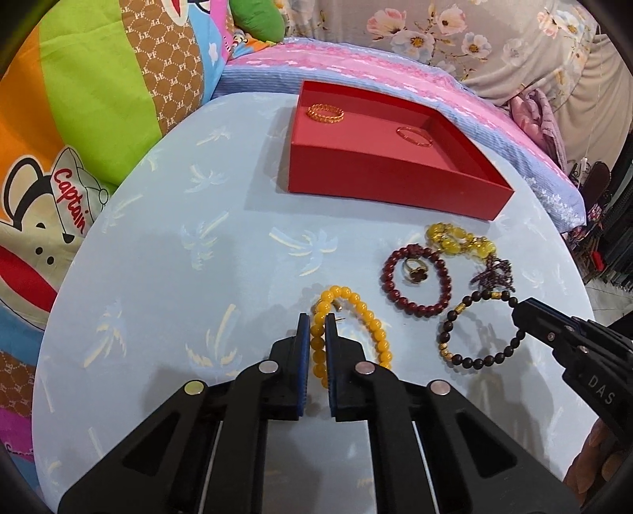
- camera depth of the point at (410, 216): 21.5 cm
- proximity winner the point at (478, 78) vs the point at (323, 83): the point at (323, 83)
- the point at (357, 389) z-depth: 6.9 cm
- line length the point at (397, 440) to the point at (478, 78): 148.9 cm
- larger camera distance the point at (230, 116) or the point at (330, 345): the point at (230, 116)
- camera depth of the point at (397, 440): 4.3 cm
